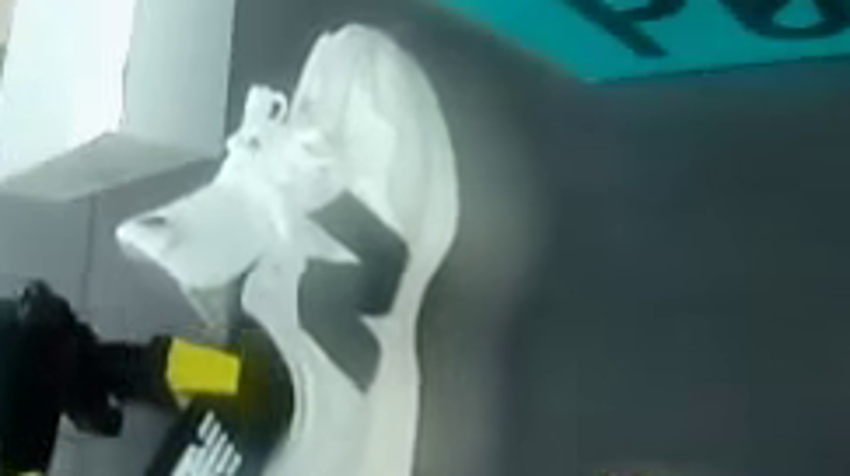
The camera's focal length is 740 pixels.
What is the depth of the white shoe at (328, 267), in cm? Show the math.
Physical size ≈ 21.2 cm
Opposite edges: (249, 111), (415, 439)
Size in the image = √((415 − 249)² + (439 − 111)²) = 368 px
Distance from the camera = focal length × physical size / size in the image = 740 × 21.2 / 368 = 42.6 cm
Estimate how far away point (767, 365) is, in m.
0.275
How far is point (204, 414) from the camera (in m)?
0.386
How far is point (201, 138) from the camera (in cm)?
60.2
